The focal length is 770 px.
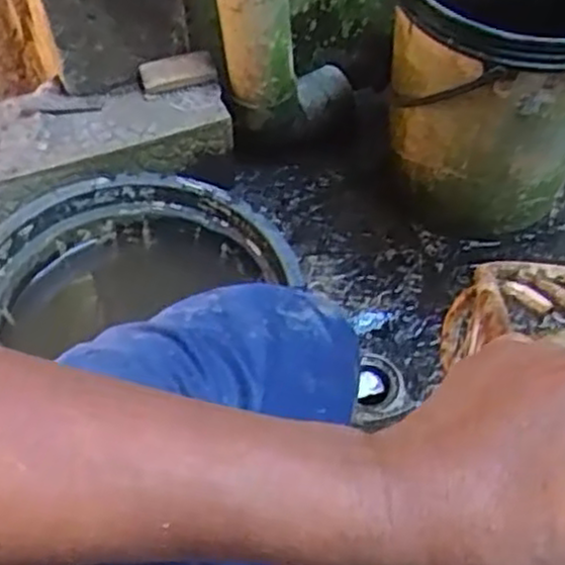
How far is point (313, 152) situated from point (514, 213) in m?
0.309

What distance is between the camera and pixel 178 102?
100.3 centimetres

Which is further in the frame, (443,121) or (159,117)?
(159,117)

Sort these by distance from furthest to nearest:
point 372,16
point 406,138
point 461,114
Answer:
point 372,16 → point 406,138 → point 461,114

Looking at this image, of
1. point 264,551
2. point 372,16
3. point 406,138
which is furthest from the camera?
point 372,16

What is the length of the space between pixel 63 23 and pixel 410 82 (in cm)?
42.6

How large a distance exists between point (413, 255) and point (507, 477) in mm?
797

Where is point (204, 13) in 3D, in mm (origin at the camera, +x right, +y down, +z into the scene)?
(-100, -346, 976)

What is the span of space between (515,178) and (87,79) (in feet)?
1.859

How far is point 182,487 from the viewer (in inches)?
9.96

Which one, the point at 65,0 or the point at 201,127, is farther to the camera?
the point at 201,127

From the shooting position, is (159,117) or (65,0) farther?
(159,117)

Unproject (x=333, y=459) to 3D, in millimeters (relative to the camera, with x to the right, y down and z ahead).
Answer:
(18, 62, 271)

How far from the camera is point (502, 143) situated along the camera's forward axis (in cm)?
89.4

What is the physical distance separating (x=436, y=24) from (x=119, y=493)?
701 mm

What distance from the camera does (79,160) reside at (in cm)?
96.4

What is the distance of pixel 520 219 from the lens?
1.018m

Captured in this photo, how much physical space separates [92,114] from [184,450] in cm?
81.7

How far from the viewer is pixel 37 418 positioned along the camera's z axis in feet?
0.825

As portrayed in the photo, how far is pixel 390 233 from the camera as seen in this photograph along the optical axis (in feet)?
3.461

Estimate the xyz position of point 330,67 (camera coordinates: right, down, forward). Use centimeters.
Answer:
(6.8, -30.8, 108.4)

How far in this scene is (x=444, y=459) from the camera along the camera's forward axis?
26.8 centimetres

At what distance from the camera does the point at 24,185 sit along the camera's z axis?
0.939 meters
